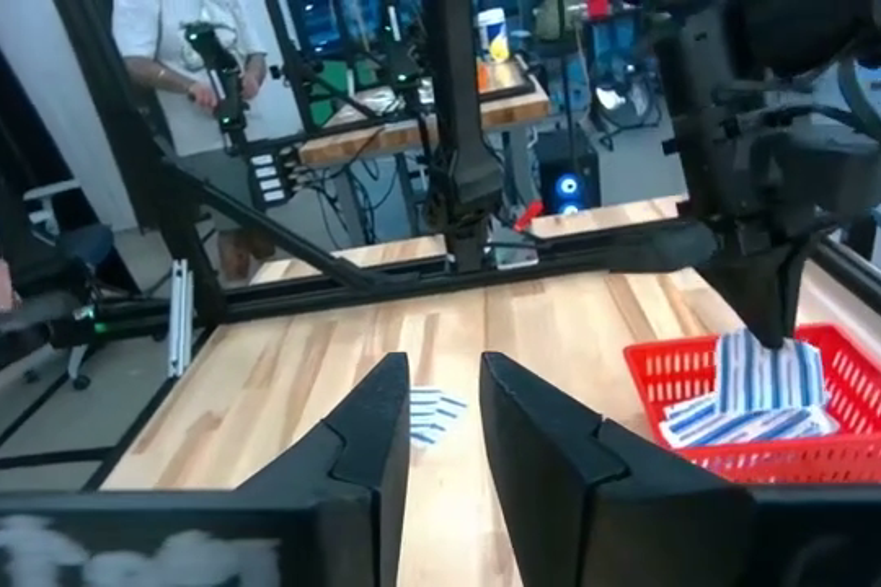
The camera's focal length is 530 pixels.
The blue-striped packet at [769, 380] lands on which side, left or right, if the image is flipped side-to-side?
left

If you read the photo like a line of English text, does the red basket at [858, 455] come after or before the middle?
after

